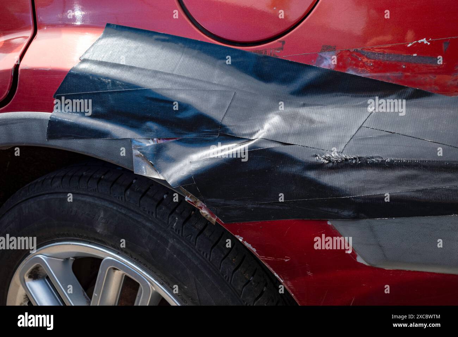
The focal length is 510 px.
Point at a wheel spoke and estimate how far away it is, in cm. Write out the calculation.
Position in the image: (54, 277)
Opposite edges: (24, 268), (88, 300)
Size in pixels = sqrt((88 - 24)^2 + (300 - 268)^2) = 72 px
True size ≈ 15.5 cm
Depth = focal length * true size / size in pixels = 510 * 15.5 / 72 = 109.8 cm
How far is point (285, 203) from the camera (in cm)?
87.8
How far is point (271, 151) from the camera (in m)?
0.871
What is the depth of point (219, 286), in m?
0.958
